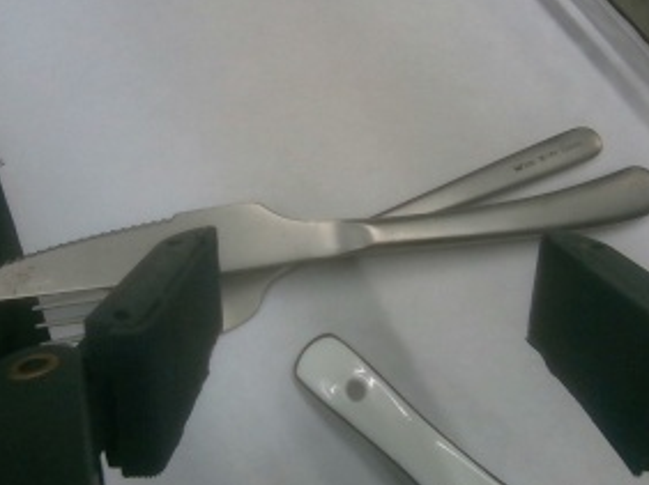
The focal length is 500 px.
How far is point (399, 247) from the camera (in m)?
0.157
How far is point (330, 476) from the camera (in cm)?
14.2
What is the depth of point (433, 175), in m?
0.178
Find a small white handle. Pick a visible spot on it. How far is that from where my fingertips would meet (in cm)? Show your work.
Where the fingertips would meet: at (370, 254), depth ≈ 11.2 cm
Small white handle: at (332, 371), depth ≈ 14.5 cm
Ahead = object depth − fingertip depth = 14.5 − 11.2 = 3.3 cm
Right of the fingertips ≈ -0.8 cm
Down from the fingertips ≈ 3.6 cm
Straight-line distance = √(ahead² + right² + down²) = √(3.3² + (-0.8)² + 3.6²) = 4.9 cm
